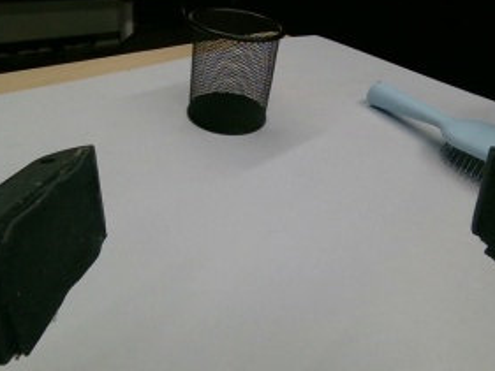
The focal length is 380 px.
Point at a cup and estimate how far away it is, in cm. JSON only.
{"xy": [219, 94], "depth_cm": 35.2}
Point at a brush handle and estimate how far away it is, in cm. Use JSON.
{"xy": [386, 99], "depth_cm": 45.7}
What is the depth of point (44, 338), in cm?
18.8
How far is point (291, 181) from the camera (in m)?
0.33
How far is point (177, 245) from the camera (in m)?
0.25
